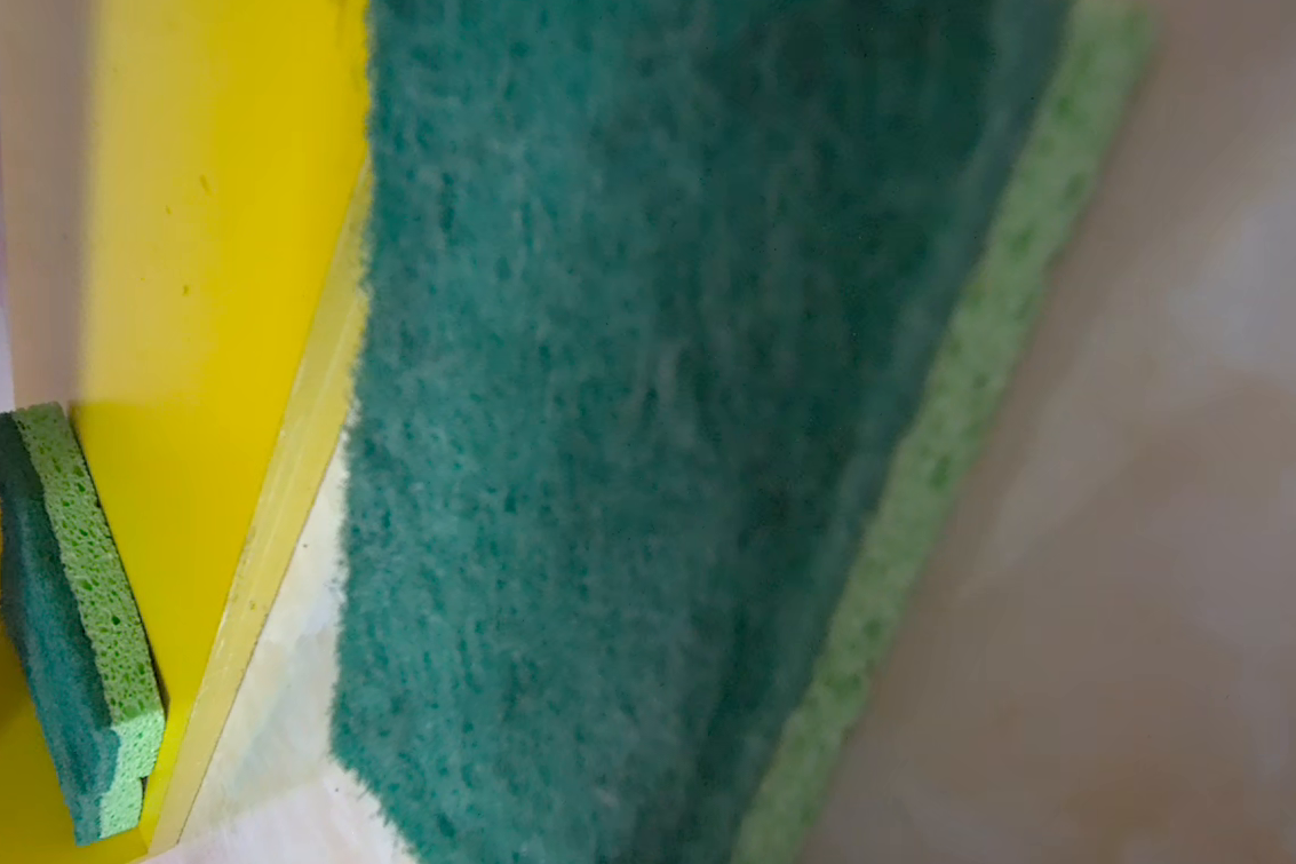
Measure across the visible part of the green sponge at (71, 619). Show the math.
Real size ≈ 16.0 cm
Edge pixels: (3, 414), (138, 817)
Apparent size = sqrt((138 - 3)^2 + (817 - 414)^2) = 425 px
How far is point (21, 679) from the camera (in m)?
0.350
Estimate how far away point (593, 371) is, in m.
0.070
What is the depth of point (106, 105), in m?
0.176
